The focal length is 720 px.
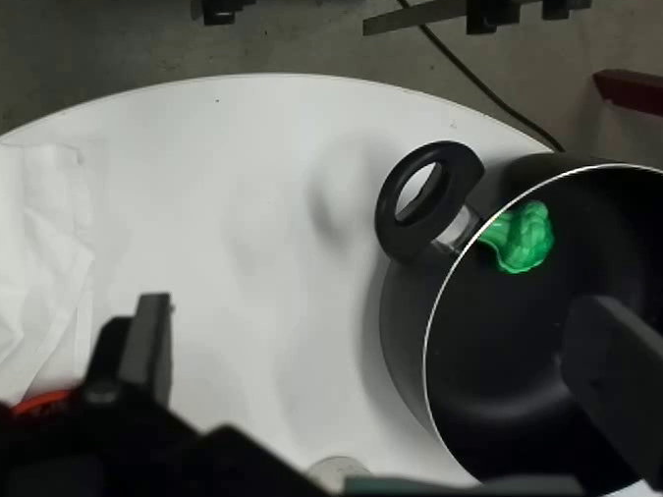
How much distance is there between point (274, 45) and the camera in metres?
1.441

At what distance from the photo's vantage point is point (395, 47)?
4.928 feet

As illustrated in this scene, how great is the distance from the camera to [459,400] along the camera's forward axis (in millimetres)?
626

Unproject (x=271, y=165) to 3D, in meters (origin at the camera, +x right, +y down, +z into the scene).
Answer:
(-0.046, -0.063, 0.546)

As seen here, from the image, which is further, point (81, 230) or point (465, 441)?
point (465, 441)

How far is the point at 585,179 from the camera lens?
1.886 feet

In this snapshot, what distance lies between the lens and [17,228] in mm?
488

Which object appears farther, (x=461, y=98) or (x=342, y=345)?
(x=461, y=98)

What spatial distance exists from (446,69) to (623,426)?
4.791ft

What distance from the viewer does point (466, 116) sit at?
583mm

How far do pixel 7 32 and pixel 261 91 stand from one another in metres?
1.006

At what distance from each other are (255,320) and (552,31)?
1178 mm

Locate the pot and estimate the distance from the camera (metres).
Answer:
[405,346], 0.525 metres

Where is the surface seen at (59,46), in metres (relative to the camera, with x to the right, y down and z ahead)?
(-0.527, -0.394, 1.339)

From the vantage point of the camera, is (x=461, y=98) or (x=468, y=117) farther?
(x=461, y=98)

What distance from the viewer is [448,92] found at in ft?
5.048

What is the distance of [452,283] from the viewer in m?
0.607

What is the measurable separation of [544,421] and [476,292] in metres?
0.126
